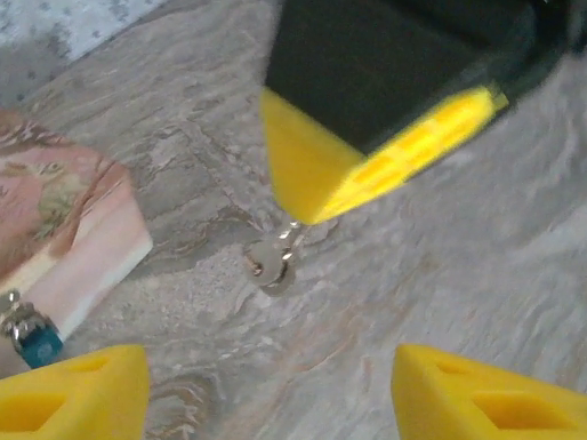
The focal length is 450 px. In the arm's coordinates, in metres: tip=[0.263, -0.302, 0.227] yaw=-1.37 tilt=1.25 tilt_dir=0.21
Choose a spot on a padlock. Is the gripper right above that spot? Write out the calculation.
Padlock: at (33, 334)
Where the gripper would land: below the image
Gap right in the image ≈ -0.159 m
Gap up in the image ≈ 0.106 m
Image right, in the arm's axes = (cos(yaw), sin(yaw)) = (cos(-1.37), sin(-1.37)) = (0.199, -0.980)
Image up, in the arm's axes = (-sin(yaw), cos(yaw)) = (0.980, 0.199)
Move = gap right * image right + gap up * image up = -0.159 * (0.199, -0.980) + 0.106 * (0.980, 0.199) = (0.072, 0.177) m
Target = tip + move = (0.263, -0.302) + (0.072, 0.177) = (0.335, -0.125) m
Distance to move = sqrt(0.072^2 + 0.177^2) = 0.191 m
Lined up (within 0.02 m)? 0.191 >= 0.02, so no
